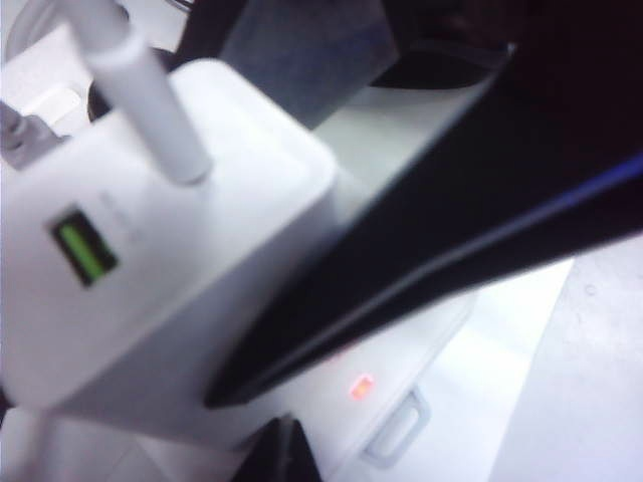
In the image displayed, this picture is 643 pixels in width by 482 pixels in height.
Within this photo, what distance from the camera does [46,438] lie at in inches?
5.11

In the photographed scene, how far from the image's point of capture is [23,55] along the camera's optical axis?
189mm

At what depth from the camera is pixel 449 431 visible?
0.456 feet

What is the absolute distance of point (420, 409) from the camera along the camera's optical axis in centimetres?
14.2

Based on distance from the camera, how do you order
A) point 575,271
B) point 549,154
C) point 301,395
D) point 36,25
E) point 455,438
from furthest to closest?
1. point 36,25
2. point 575,271
3. point 455,438
4. point 301,395
5. point 549,154

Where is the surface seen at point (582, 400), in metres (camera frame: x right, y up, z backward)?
(0.084, -0.053, -0.153)

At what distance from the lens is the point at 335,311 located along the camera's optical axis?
6.1 cm

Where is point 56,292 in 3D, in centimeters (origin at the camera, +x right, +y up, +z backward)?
(-3.2, -0.6, -5.4)

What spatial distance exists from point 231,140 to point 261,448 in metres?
0.057

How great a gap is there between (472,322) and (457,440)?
0.039m

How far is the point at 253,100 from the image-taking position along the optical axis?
6.3 centimetres

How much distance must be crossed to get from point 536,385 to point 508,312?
2.5cm

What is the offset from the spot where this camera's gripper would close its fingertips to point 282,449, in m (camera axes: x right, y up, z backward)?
(0.000, -0.001, 0.009)

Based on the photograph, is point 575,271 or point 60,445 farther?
point 575,271

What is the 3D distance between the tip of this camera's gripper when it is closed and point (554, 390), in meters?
0.103

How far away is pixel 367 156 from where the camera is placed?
7.58 inches

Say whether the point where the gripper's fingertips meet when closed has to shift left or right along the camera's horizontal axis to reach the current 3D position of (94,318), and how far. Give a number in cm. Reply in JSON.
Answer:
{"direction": "left", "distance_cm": 1.8}

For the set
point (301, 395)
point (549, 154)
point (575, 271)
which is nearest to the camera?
point (549, 154)

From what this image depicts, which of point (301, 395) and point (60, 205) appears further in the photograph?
point (301, 395)

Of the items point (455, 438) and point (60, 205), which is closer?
point (60, 205)

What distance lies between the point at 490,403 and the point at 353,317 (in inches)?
4.13

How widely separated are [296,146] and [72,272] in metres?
0.031

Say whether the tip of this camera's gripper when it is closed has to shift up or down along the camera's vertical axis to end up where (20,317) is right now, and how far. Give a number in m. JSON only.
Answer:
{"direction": "up", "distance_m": 0.029}

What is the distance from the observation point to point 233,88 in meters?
0.063

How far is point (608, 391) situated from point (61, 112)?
0.224 meters

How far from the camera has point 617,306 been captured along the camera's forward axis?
0.169 m

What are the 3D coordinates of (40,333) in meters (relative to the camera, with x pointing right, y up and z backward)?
(-0.033, -0.010, -0.052)
